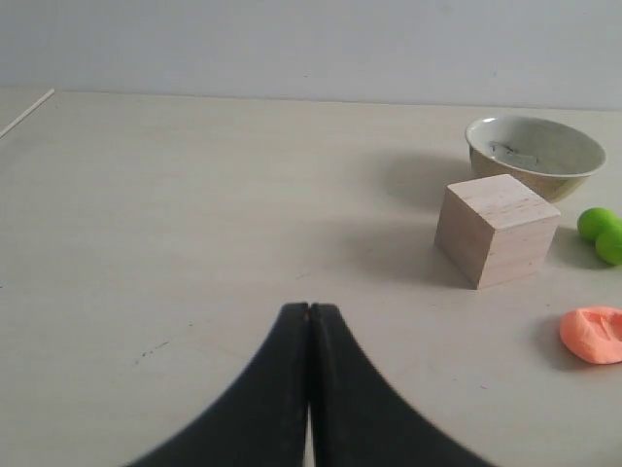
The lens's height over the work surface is 26.4 centimeters.
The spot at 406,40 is 8.5 centimeters above the work surface.
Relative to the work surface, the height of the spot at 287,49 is 6.7 centimeters.
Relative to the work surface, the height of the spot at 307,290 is 0.0 centimeters.
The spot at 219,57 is 5.5 centimeters above the work surface.
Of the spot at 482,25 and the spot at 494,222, the spot at 482,25 is higher.
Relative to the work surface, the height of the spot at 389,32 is 9.3 centimeters.
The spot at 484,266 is 2.5 centimeters above the work surface.
